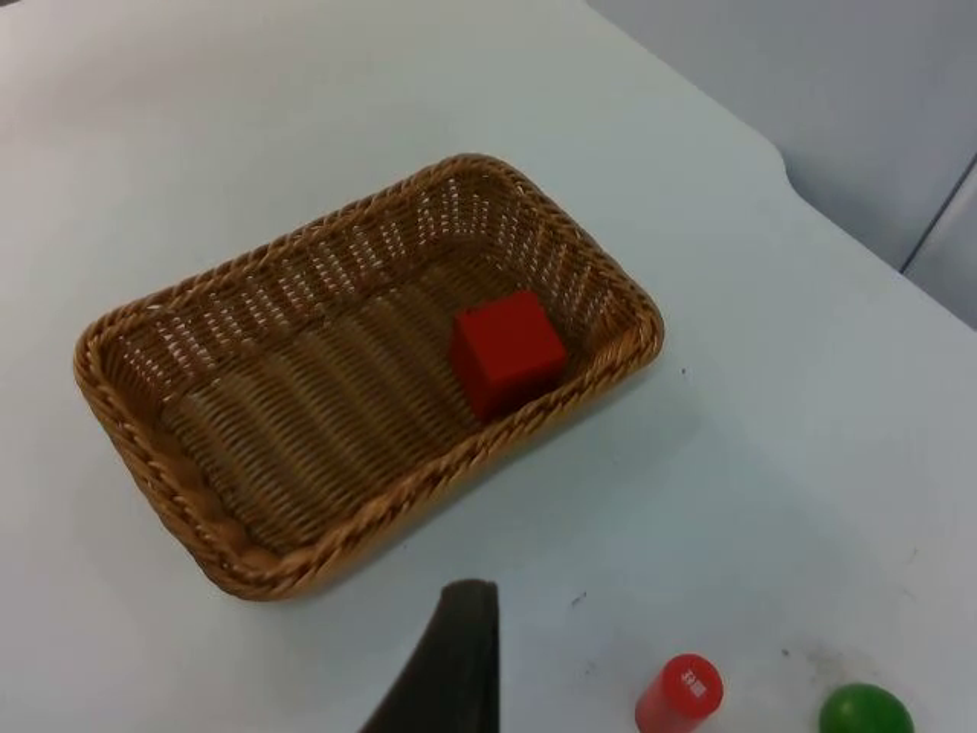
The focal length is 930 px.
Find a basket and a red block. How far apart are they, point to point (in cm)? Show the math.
Basket: pixel (277, 397), depth ~ 54.6 cm
Red block: pixel (507, 355), depth ~ 51.3 cm
Offset across the image ~ 13.7 cm
Depth offset = 54.6 - 51.3 = 3.3 cm
Distance = sqrt(offset across the image**2 + depth offset**2) = sqrt(13.7**2 + 3.3**2) = 14.1 cm
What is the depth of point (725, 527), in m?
0.54
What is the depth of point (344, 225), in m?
0.56
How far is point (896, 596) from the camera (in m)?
0.53
